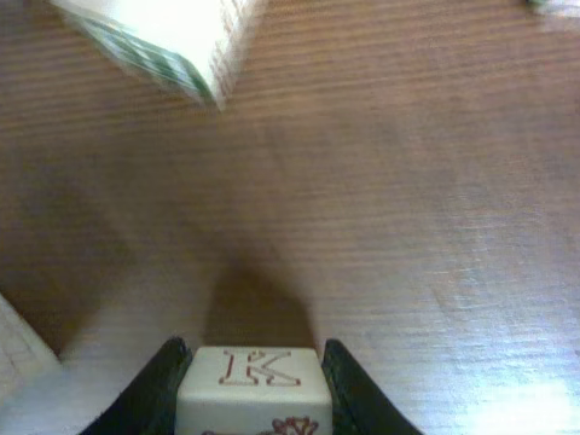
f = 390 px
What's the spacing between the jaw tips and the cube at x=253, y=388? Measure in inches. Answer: approx. 0.7 inches
